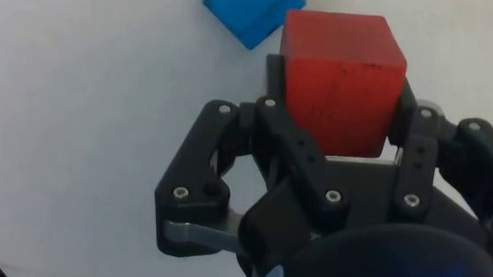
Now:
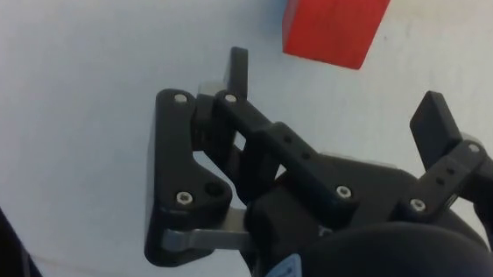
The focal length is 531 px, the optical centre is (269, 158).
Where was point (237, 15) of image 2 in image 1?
[171, 27]
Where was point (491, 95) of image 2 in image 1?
[446, 85]
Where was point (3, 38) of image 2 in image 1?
out of view
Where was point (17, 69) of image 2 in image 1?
out of view
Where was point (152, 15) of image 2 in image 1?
[87, 35]
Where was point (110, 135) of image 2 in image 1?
[68, 158]
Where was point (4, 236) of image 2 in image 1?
out of view
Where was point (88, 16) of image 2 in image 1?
[24, 42]
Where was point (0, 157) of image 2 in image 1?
out of view
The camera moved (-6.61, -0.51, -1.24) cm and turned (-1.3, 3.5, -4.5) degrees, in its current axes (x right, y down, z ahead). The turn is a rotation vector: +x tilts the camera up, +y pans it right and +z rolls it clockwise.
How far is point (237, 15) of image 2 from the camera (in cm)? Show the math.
In image 1: (171, 27)
Lens distortion: small
Without the rotation = (171, 27) rotated by (1.3, -3.5, 4.5) degrees = (148, 4)
Parallax in x = 148 - 237 = -89 px
Pixels from centre = 148 - 269 = -121 px
Depth = (focal length * move right - pixels from centre * move ahead) / parallax = (531 * (-6.61) - (-121) * (-1.24)) / (-89) = (-3509.91 - 150.04) / (-89) = -3659.95 / (-89) = 41.1 cm
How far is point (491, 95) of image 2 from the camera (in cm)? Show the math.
In image 1: (446, 85)
Lens distortion: small
Without the rotation = (446, 85) rotated by (1.3, -3.5, 4.5) degrees = (417, 87)
Parallax in x = 417 - 491 = -74 px
Pixels from centre = 417 - 269 = 148 px
Depth = (focal length * move right - pixels from centre * move ahead) / parallax = (531 * (-6.61) - 148 * (-1.24)) / (-74) = (-3509.91 - (-183.52)) / (-74) = -3326.39 / (-74) = 45.0 cm
